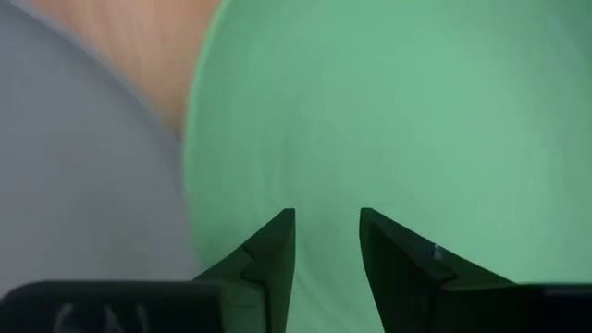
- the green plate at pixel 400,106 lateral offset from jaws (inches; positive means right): +1.6
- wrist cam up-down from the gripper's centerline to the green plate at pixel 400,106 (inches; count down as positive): -1.3
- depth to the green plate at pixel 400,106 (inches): 5.8
